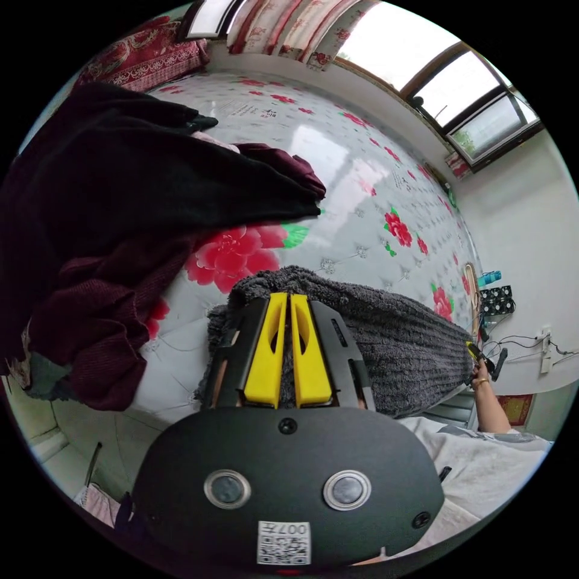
The camera sees the flowered bed near <362, 175> at a depth of 57.0 centimeters.
The distance from the camera to point <175, 190> is 21.5 centimeters.
Point <393, 178> appears at a camera distance of 69.8 centimeters.
Point <178, 415> appears at a camera distance of 22.5 centimeters.
Relative to the camera, point <178, 218> sits at a depth of 23.3 centimeters.
Measured point to point, point <210, 205> and the flowered bed near <362, 175> are 62.6 centimeters apart.
